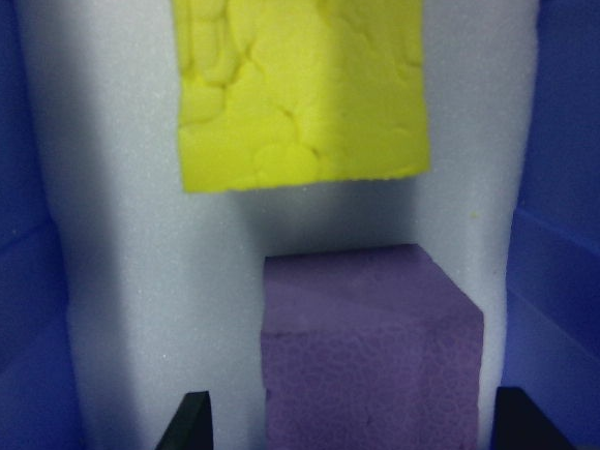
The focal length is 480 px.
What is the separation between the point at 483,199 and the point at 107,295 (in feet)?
0.470

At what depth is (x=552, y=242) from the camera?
157 millimetres

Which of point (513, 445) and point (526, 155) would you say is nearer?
point (513, 445)

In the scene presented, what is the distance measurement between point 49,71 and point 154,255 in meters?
0.070

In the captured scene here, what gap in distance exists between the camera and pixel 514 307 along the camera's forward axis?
0.599 feet

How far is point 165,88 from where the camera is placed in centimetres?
16.0

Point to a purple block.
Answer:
(372,365)

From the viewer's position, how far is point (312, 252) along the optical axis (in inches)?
7.07

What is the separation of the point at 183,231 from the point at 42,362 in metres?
0.066

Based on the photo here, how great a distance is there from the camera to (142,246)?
0.578 feet

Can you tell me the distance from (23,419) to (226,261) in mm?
83

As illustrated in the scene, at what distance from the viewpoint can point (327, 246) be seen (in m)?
0.179

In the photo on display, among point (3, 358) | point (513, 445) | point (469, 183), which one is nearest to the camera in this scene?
point (513, 445)

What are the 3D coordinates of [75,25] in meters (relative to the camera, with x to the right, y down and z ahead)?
(-0.071, -0.063, 0.153)

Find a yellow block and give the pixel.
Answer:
(301, 81)

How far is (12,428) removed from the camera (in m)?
0.152

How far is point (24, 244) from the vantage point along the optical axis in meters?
0.158

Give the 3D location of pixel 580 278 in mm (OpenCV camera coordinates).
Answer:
(86, 16, 144)

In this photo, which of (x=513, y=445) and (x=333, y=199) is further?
(x=333, y=199)
